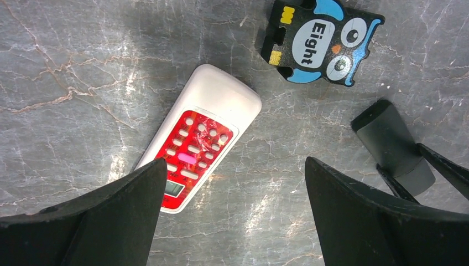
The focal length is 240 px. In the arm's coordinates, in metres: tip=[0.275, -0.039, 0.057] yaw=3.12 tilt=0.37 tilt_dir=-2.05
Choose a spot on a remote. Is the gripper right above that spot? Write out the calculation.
Remote: at (215, 109)
Spot straight below the gripper: (227, 136)
Error right in the image ≈ -0.007 m
Error up in the image ≈ 0.023 m
Image right, in the arm's axes = (cos(yaw), sin(yaw)) = (cos(3.12), sin(3.12)) = (-1.000, 0.022)
Image up, in the arm's axes = (-sin(yaw), cos(yaw)) = (-0.022, -1.000)
Move = error right × image right + error up × image up = -0.007 × (-1.000, 0.022) + 0.023 × (-0.022, -1.000) = (0.006, -0.023) m
New position = tip + move = (0.275, -0.039) + (0.006, -0.023) = (0.281, -0.062) m
Length of the move = √(0.006² + (-0.023)²) = 0.024 m
Lined up (within 0.02 m)? 0.024 ≥ 0.02, so no
